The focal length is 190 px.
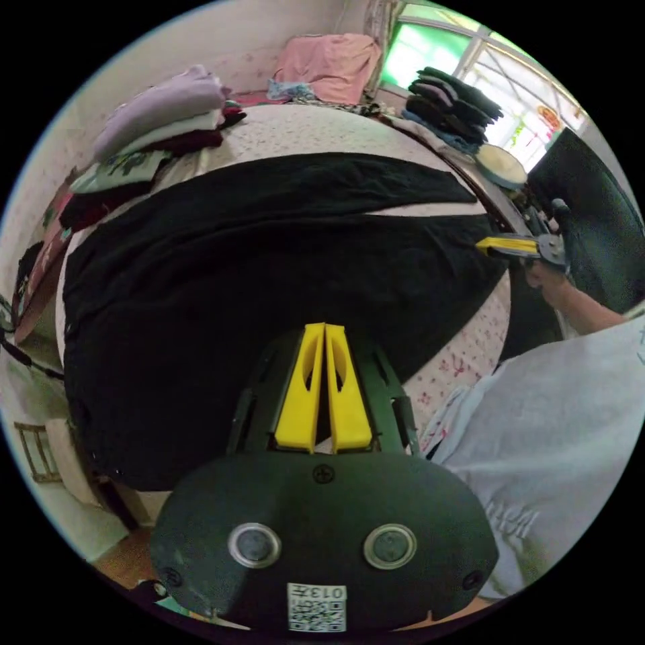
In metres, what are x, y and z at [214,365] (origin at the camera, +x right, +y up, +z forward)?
(-0.116, -0.040, 0.175)

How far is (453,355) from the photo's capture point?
24.2 cm

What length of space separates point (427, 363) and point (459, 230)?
328 mm

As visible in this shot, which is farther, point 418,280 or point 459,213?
point 459,213

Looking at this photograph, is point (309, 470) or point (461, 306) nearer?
point (309, 470)

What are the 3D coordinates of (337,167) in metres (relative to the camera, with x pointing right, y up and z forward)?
(0.025, 0.339, 0.314)

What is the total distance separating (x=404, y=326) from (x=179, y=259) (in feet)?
0.975

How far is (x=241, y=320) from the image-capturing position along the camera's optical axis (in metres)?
0.191

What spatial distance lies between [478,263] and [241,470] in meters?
0.464

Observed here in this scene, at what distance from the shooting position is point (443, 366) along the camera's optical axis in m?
0.235

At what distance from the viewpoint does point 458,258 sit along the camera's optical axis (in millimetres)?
289

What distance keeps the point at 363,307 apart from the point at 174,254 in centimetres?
24.8

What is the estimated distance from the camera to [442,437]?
206mm

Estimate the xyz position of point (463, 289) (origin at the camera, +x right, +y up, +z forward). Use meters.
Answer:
(0.240, 0.067, 0.272)

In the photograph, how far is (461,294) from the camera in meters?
0.268

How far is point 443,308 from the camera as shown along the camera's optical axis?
0.827ft

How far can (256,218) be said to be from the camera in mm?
234

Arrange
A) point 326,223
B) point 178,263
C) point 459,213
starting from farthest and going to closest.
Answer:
point 459,213 > point 326,223 > point 178,263

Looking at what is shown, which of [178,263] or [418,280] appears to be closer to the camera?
[178,263]

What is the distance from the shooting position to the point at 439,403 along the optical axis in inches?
8.67

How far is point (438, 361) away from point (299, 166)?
434 mm

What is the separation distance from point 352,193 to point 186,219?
11.45 inches

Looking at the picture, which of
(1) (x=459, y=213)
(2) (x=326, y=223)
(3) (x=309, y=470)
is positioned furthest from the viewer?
(1) (x=459, y=213)
